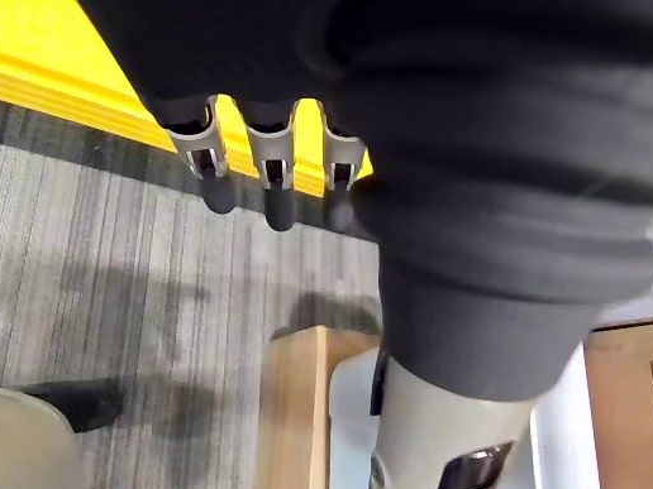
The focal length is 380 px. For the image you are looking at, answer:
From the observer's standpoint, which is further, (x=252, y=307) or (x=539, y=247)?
(x=252, y=307)

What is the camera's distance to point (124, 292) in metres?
0.57

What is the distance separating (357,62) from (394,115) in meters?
0.01

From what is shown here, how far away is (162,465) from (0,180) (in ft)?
1.46

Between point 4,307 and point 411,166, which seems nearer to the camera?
point 411,166

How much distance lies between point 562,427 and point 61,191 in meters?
0.66

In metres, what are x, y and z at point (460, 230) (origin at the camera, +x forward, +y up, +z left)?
(0.064, 0.002, -0.023)

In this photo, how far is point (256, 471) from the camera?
56.4cm

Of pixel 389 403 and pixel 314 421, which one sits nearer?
pixel 389 403

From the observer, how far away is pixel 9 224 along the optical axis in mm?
537

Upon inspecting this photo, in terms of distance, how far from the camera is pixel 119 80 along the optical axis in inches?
17.96

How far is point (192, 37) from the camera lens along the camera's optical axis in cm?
7.6

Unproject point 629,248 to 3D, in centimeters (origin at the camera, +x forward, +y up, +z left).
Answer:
(6.4, -0.1, -5.4)

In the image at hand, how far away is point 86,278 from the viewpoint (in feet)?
1.82

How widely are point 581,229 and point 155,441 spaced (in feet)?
2.00

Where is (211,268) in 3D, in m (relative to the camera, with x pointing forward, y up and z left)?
(0.637, -0.043, 0.189)

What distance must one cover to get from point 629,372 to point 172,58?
0.23 metres

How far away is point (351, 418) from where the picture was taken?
41.2 cm

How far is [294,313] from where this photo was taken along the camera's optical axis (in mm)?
675

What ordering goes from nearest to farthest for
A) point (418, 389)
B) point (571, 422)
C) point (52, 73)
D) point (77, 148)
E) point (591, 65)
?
point (591, 65) → point (418, 389) → point (571, 422) → point (52, 73) → point (77, 148)

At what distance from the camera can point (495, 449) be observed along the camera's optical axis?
0.255 feet

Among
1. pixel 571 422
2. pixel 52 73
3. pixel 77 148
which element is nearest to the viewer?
pixel 571 422

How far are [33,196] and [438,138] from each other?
0.65 m
